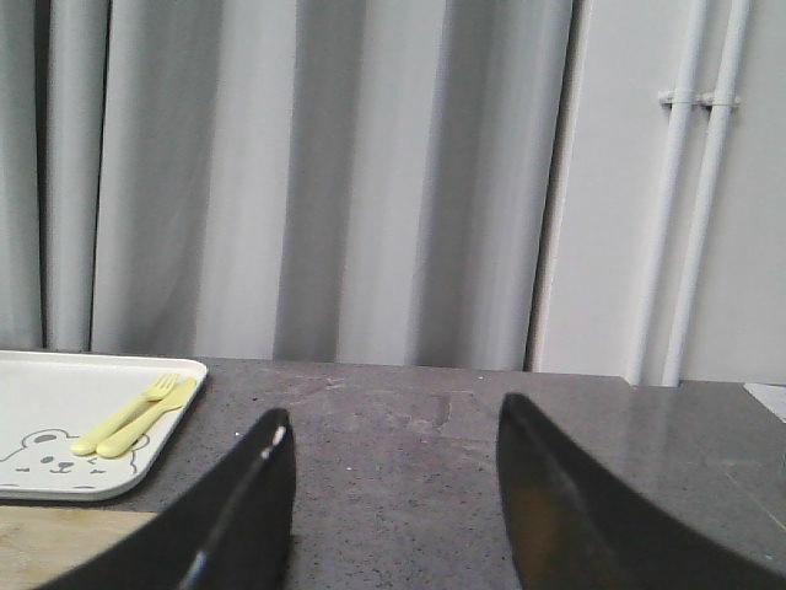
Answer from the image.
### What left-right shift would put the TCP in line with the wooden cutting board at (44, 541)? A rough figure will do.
Left by 22 centimetres

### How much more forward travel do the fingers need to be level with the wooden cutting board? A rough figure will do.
20 centimetres

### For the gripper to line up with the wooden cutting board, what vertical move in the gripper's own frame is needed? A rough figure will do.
Down by 22 centimetres

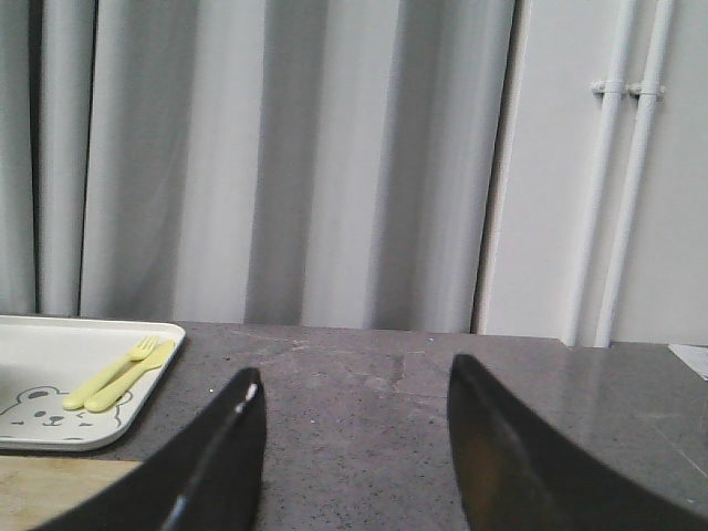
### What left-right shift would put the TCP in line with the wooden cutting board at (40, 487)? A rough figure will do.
Left by 22 centimetres

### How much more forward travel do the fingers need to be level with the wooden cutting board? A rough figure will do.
20 centimetres

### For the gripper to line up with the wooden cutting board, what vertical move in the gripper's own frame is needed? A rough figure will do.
Down by 22 centimetres

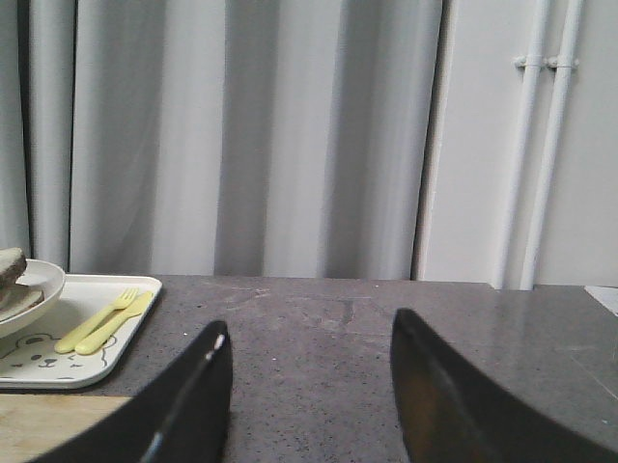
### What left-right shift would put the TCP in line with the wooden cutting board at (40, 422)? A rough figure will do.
Left by 22 centimetres

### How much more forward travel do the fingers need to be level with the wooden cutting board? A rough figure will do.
20 centimetres

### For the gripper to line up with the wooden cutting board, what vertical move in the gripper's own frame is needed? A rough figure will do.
Down by 21 centimetres

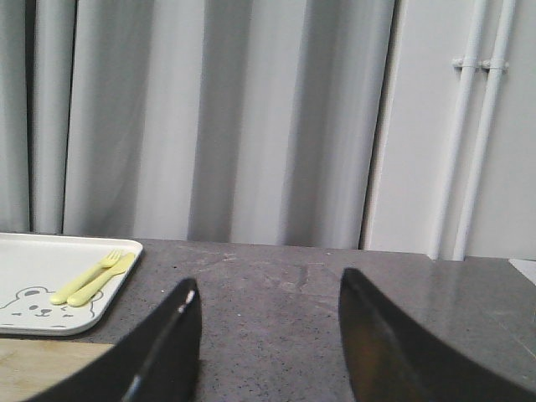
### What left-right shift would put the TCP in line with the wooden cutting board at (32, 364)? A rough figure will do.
Left by 22 centimetres

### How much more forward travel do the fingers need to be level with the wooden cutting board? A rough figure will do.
20 centimetres

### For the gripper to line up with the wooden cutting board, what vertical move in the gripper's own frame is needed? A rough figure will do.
Down by 21 centimetres

